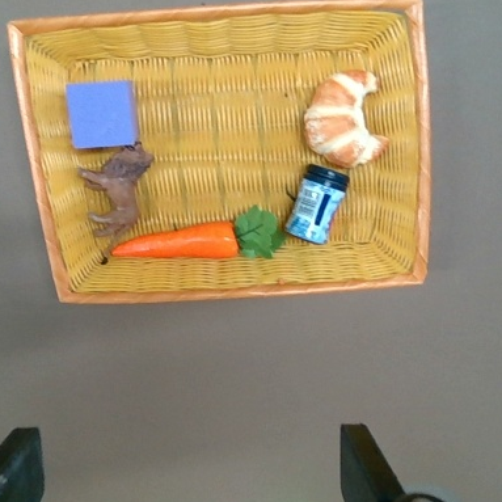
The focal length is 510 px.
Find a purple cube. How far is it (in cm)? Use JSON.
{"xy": [102, 112], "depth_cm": 48.4}
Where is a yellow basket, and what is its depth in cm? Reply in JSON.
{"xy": [226, 76], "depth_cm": 53.8}
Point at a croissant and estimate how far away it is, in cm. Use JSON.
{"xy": [338, 135], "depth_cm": 51.0}
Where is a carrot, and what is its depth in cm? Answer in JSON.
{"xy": [254, 233], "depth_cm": 54.3}
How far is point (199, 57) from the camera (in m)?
0.530
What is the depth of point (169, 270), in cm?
55.7
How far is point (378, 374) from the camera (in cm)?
62.3
